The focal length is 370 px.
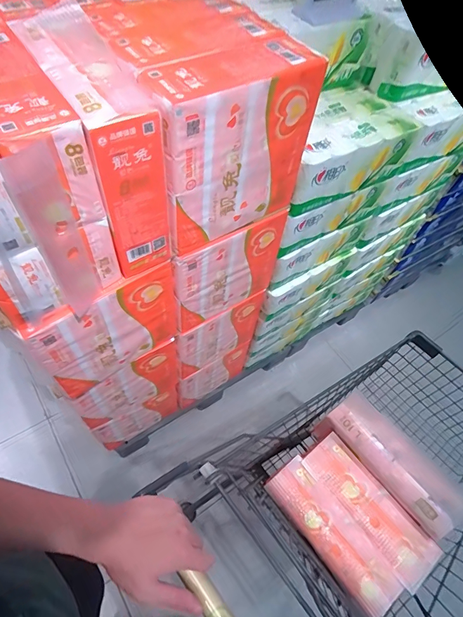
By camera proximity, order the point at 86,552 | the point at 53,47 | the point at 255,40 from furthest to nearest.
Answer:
the point at 255,40 > the point at 53,47 > the point at 86,552

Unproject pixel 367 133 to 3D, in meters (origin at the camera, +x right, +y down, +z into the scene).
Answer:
(0.291, -0.375, 0.782)

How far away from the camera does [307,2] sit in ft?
2.393

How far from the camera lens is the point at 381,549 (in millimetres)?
676

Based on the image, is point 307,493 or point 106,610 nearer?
point 307,493

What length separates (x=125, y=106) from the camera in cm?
42.0

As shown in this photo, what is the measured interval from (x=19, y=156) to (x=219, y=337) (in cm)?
77.7

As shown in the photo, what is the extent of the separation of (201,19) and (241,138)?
0.203 m

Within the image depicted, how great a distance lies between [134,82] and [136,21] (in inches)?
6.73

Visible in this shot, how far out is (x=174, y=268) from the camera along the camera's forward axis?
2.311ft

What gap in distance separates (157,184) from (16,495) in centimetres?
41.2

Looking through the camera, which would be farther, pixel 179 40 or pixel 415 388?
pixel 415 388

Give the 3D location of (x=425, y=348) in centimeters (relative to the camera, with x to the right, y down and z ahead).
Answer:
(52.1, 10.8, 98.1)

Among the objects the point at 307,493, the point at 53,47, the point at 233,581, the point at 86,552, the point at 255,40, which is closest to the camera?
the point at 86,552

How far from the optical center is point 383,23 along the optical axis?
0.812 metres

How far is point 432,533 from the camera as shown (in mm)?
679

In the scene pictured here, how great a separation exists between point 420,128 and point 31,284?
85.8cm

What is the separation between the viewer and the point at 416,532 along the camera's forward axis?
2.301 ft

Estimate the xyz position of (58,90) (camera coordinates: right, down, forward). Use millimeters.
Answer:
(-211, -266, 446)

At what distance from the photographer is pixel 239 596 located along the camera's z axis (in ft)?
4.066

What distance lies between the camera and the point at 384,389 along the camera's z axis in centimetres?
112.2

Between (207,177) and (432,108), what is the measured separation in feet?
2.219

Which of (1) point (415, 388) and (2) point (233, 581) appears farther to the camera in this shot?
(2) point (233, 581)
